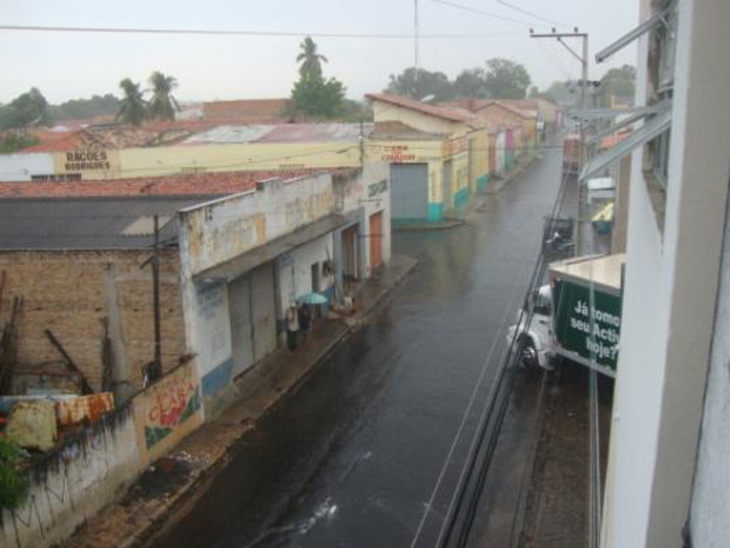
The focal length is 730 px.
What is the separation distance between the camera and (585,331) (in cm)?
1425

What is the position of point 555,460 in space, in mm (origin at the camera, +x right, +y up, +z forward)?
(3168, -3099, 12098)

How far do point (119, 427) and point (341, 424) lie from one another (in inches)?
170

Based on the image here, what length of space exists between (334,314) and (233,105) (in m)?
60.0

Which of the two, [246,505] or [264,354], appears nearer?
[246,505]

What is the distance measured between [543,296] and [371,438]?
5978 millimetres

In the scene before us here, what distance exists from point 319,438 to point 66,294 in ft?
18.3

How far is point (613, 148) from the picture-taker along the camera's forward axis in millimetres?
2971

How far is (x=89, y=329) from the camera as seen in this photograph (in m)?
14.1

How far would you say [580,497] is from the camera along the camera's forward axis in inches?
426

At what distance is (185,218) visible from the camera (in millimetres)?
13313

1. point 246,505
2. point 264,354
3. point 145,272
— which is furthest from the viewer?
point 264,354

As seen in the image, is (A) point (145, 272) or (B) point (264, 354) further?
(B) point (264, 354)

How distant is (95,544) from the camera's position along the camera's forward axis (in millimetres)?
9944

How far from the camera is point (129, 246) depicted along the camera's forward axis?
46.9ft

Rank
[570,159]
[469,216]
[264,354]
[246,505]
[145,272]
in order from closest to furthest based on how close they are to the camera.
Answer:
[246,505] → [145,272] → [264,354] → [469,216] → [570,159]

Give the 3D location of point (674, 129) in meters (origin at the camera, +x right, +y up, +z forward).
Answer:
(1.01, 0.47, 2.39)

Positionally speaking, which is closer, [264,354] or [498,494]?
[498,494]

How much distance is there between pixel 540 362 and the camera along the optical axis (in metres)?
15.8

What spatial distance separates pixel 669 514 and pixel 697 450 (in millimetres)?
301

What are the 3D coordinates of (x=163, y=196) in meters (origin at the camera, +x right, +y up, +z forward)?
(-4.89, 1.87, 17.90)

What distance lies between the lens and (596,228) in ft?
98.5

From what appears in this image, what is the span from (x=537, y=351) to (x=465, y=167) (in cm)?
2558
